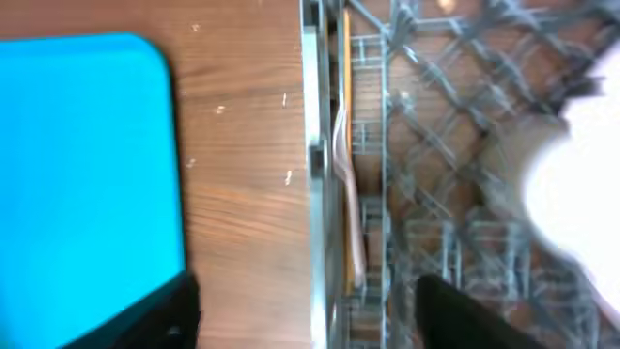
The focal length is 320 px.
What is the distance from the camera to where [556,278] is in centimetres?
25.3

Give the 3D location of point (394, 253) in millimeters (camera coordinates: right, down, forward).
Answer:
(83, 76, 296)

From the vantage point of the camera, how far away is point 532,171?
6.41 inches

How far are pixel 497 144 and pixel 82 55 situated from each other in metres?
0.421

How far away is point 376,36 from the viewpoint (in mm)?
271

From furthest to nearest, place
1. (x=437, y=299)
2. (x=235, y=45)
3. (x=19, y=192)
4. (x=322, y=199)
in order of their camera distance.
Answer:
(x=19, y=192) > (x=235, y=45) > (x=322, y=199) > (x=437, y=299)

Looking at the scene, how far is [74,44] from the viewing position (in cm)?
34.1

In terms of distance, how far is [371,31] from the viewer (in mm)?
271

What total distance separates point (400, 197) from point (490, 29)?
157 millimetres

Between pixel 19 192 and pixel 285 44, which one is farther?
pixel 19 192

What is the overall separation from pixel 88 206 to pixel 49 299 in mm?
151

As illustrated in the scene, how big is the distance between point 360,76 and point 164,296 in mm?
251

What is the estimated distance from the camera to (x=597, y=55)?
233 mm

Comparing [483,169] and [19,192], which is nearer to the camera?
[483,169]

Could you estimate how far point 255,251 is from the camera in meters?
0.335

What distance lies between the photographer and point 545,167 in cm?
15.8

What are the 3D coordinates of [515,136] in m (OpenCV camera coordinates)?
(0.147, -0.026, 0.219)

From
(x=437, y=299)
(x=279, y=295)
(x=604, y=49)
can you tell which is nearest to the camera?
(x=437, y=299)

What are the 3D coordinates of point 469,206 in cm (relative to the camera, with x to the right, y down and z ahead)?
(14.2, 2.9, 27.5)

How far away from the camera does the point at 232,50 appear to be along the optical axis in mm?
308

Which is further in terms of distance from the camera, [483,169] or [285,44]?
[285,44]

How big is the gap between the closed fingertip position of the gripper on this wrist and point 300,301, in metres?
0.257

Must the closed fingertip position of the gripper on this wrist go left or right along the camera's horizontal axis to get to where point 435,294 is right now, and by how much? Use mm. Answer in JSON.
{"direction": "right", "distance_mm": 33}

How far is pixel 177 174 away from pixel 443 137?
0.878 feet

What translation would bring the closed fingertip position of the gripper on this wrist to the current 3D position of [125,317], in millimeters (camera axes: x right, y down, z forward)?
(-38, -5, -30)

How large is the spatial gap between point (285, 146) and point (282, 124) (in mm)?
22

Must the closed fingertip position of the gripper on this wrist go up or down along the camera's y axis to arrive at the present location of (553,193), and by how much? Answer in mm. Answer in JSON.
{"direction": "up", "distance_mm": 25}
